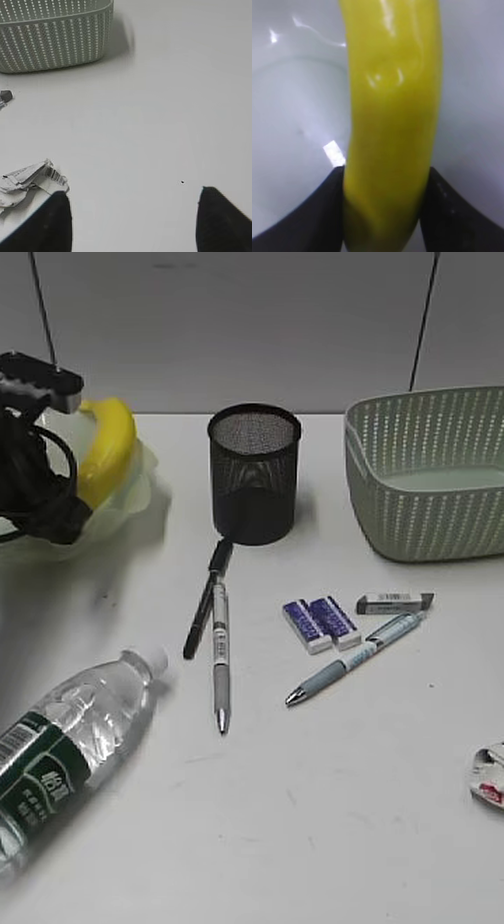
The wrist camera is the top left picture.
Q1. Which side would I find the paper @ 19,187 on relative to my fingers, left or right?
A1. left

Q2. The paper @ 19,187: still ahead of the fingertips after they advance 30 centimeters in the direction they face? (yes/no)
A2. no

